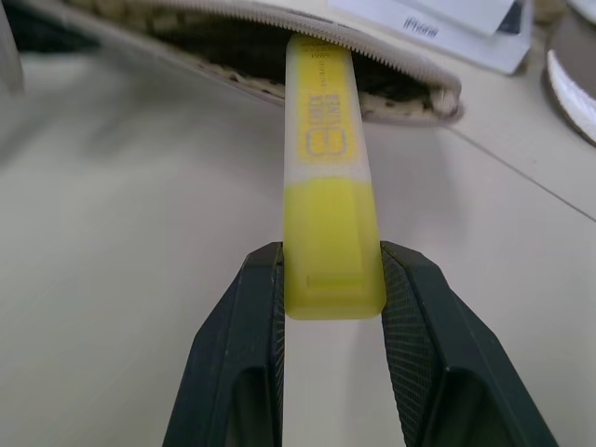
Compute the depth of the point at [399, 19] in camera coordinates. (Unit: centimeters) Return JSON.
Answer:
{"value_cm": 33.6}
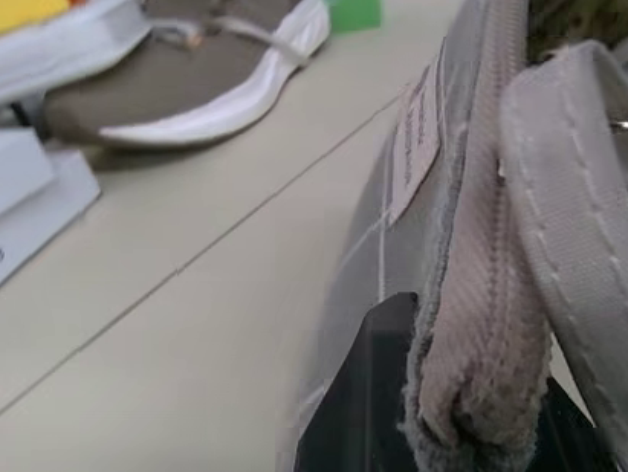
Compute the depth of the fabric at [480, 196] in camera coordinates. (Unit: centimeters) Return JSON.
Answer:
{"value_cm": 6.3}
